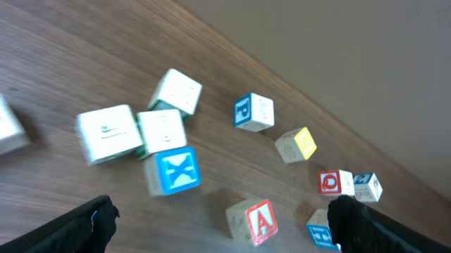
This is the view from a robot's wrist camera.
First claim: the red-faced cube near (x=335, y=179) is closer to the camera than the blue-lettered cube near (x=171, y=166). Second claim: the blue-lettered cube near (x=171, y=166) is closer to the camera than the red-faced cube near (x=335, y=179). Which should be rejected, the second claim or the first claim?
the first claim
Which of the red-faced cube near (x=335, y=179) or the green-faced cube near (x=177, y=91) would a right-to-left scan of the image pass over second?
the green-faced cube
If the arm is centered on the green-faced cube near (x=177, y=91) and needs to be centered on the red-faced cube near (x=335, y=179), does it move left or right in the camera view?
right
